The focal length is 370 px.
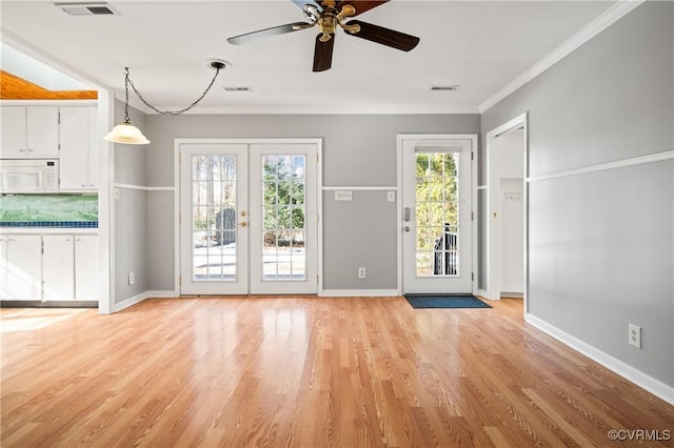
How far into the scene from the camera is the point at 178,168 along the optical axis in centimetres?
489

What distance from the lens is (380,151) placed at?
4.90 m

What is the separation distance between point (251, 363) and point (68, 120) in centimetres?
364

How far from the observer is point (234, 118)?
4.90 meters

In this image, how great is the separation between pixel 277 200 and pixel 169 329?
6.83ft

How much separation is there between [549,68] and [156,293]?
5.10 metres

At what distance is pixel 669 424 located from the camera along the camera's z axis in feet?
6.14

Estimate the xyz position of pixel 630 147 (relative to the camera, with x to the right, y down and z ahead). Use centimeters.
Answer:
(190, -49, 242)

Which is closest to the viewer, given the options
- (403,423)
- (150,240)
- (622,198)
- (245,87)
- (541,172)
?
(403,423)

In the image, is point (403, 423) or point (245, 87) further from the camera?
point (245, 87)

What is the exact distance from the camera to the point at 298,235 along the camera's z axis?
4.92 m

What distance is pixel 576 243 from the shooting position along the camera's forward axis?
2.94 meters

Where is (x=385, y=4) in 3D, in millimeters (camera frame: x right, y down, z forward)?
(327, -1465, 2494)

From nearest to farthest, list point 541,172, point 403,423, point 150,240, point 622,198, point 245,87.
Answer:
1. point 403,423
2. point 622,198
3. point 541,172
4. point 245,87
5. point 150,240

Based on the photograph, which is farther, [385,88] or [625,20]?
[385,88]

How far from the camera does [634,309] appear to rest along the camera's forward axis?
239 cm

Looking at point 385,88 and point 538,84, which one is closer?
point 538,84

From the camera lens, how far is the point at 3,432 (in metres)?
1.81

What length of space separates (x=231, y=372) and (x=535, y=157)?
10.6 feet

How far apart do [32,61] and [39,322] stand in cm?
268

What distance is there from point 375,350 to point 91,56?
11.6 feet

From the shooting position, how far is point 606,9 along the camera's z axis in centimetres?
255

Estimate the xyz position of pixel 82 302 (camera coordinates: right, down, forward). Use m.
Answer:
(-2.95, 0.91, 4.33)
